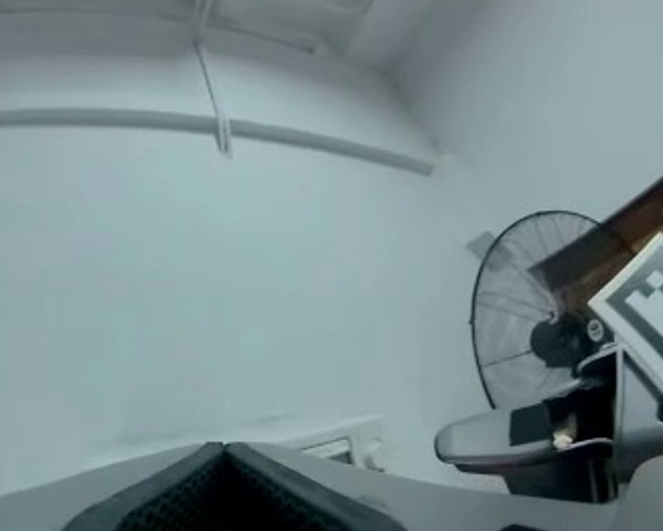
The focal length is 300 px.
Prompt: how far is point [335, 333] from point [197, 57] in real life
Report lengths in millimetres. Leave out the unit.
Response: 1454

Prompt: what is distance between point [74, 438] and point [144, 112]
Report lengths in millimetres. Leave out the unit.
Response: 1095

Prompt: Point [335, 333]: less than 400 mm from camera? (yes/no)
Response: No

